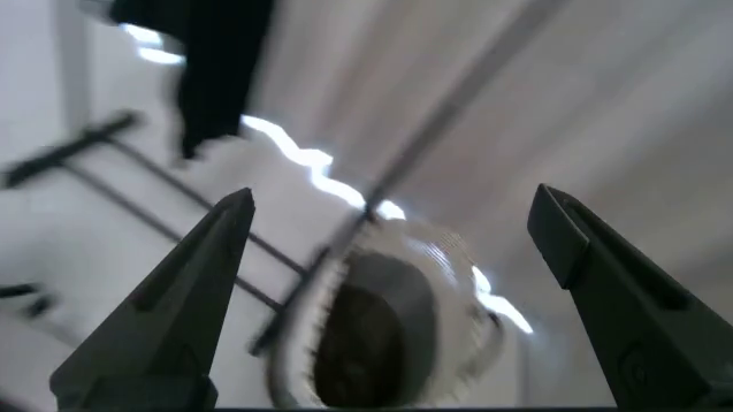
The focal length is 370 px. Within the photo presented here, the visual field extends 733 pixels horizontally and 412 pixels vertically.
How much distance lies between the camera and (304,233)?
3.918 feet

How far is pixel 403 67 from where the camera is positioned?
1104 millimetres

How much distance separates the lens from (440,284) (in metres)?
0.94

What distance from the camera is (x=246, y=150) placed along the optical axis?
124.2cm

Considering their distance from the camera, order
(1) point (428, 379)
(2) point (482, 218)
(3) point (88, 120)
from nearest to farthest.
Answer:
(1) point (428, 379) → (3) point (88, 120) → (2) point (482, 218)

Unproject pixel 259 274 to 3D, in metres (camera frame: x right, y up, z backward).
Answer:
(-0.306, -0.194, -1.056)

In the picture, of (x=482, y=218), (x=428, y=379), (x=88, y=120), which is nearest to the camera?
(x=428, y=379)

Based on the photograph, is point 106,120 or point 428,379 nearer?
point 428,379

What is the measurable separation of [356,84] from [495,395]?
44.48 inches

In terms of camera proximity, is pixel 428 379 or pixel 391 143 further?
pixel 391 143

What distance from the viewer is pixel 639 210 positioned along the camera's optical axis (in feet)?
3.40

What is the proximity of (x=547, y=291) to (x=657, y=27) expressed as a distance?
34.82 inches

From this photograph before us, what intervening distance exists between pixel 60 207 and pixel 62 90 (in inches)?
15.11

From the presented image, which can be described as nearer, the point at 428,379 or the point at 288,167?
the point at 428,379

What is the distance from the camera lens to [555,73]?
94.0 cm

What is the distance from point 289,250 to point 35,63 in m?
0.89

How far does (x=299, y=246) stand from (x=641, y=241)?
101.4cm

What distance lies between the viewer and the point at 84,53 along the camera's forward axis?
113.7cm

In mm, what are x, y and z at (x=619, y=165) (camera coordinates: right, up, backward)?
(679, 110, -995)

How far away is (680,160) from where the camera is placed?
0.93 m

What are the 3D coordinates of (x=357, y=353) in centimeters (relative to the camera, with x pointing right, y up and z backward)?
(-2.7, -41.7, -105.0)

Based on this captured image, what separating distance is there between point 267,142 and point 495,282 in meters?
0.99

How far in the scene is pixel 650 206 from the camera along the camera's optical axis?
3.340 feet
